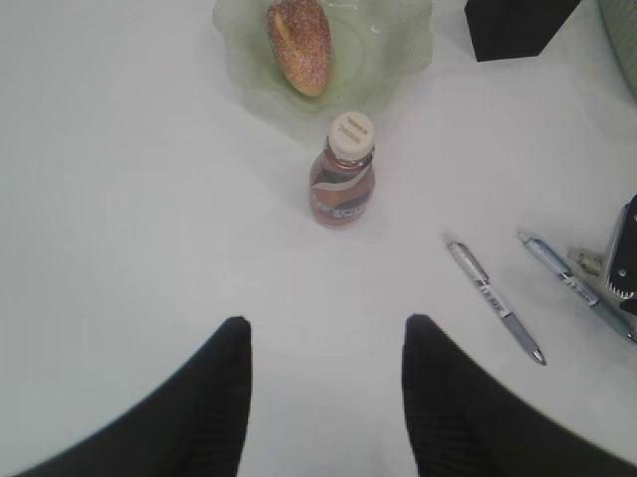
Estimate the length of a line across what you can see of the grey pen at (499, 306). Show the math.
Physical size: about 14.4 cm
Endpoints: (449, 237), (542, 365)
Size in pixels = sqrt((542 - 449)^2 + (365 - 237)^2) = 158 px
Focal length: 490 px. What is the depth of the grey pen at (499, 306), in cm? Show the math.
Distance = focal length * physical size / size in pixels = 490 * 14.4 / 158 = 44.7 cm
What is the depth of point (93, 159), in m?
0.498
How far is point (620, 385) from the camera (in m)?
0.455
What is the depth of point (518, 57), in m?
0.547
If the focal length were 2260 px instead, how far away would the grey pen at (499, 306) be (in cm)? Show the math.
Distance = focal length * physical size / size in pixels = 2260 * 14.4 / 158 = 206.0 cm
